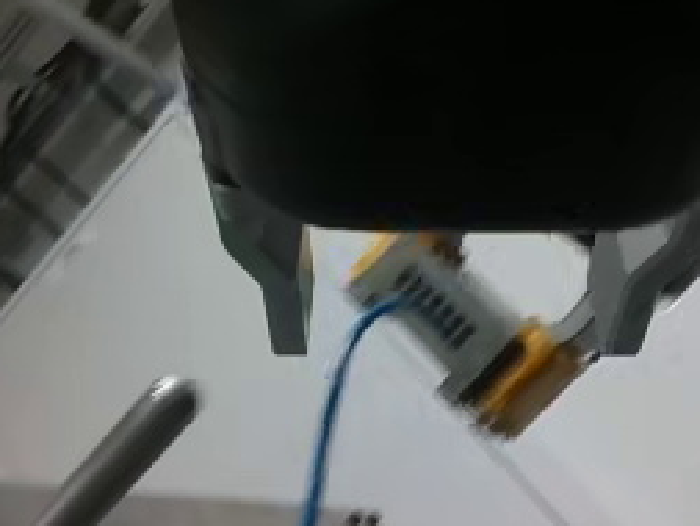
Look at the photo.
As for the upright post near column 89, row 483 and pixel column 92, row 286, the farther away is pixel column 92, row 286.
Checking pixel column 17, row 272 against pixel column 698, row 289, the farther from the camera turns out to be pixel column 17, row 272.
The distance from the camera to pixel column 150, row 325 is 1.46m.
Along the camera's viewing axis, pixel column 665, row 411 is 1.21m out.
